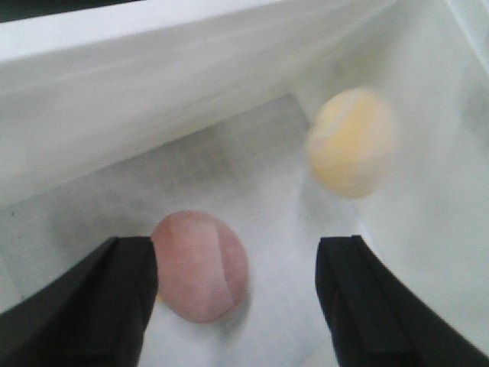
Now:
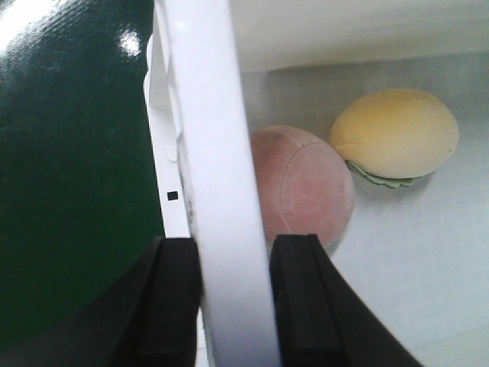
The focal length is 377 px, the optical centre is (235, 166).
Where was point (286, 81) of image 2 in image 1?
[104, 180]
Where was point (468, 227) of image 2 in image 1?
[301, 246]
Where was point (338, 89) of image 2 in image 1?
[155, 171]
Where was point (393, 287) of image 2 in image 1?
[256, 324]
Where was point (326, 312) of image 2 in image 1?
on the gripper
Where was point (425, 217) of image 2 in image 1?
[264, 252]
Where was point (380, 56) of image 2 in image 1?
[181, 135]
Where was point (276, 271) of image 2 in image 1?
on the gripper
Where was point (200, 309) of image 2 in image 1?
on the gripper
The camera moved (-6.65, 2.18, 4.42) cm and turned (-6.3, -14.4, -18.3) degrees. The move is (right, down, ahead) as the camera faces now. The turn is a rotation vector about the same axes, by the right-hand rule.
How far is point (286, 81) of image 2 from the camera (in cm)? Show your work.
Match in image 1: (104, 180)
Lens distortion: small
Without the rotation = (104, 180) rotated by (6.3, 14.4, 18.3) degrees = (210, 114)
Shift in x = 210 - 286 = -76 px
Pixels from centre = 210 - 235 = -25 px
Depth = (focal length * move right - pixels from centre * move ahead) / shift = (377 * (-6.65) - (-25) * 4.42) / (-76) = (-2507.05 - (-110.5)) / (-76) = -2396.55 / (-76) = 31.5 cm
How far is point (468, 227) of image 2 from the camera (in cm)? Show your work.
Match in image 1: (301, 246)
Lens distortion: small
Without the rotation = (301, 246) rotated by (6.3, 14.4, 18.3) degrees = (377, 241)
Shift in x = 377 - 468 = -91 px
Pixels from centre = 377 - 235 = 142 px
Depth = (focal length * move right - pixels from centre * move ahead) / shift = (377 * (-6.65) - 142 * 4.42) / (-91) = (-2507.05 - 627.64) / (-91) = -3134.69 / (-91) = 34.4 cm
